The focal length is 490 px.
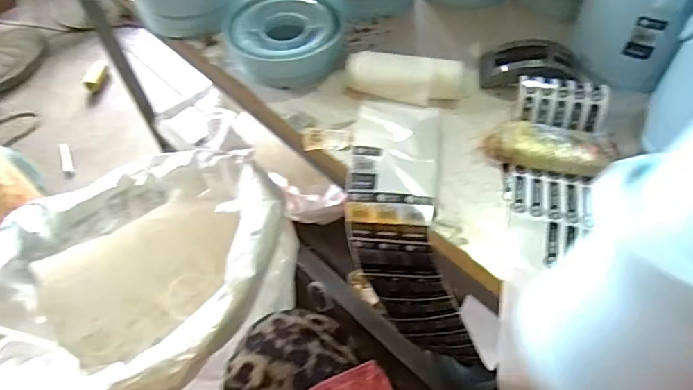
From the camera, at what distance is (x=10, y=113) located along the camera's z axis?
1588 mm

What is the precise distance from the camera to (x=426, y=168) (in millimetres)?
571

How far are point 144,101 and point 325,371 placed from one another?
103.3 centimetres

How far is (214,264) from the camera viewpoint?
2.404 ft

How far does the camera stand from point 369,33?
0.730m

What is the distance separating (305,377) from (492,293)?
19.7 cm

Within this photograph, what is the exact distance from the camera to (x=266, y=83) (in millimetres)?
668

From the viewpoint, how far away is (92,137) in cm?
150.9

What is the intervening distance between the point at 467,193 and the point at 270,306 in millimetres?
284

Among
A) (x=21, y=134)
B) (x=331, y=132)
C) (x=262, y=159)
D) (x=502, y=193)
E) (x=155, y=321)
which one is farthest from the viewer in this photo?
(x=21, y=134)

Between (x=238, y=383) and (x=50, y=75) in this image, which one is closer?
(x=238, y=383)

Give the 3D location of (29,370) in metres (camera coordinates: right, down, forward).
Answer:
(-0.343, 0.191, 0.568)

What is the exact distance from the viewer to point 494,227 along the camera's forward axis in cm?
51.7

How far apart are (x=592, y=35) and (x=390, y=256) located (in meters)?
0.392

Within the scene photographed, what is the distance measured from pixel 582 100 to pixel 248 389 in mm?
476

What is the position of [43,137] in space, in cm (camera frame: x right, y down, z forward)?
(-90.3, -17.2, 155.5)

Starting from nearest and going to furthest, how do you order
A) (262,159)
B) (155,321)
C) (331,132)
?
(331,132), (155,321), (262,159)

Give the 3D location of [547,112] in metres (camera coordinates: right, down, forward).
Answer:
(0.240, -0.098, 0.571)

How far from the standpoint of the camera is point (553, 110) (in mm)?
568

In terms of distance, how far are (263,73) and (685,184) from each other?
1.728ft

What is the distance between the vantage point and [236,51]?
655mm

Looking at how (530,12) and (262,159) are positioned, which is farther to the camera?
(262,159)

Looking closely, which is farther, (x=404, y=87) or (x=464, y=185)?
(x=404, y=87)
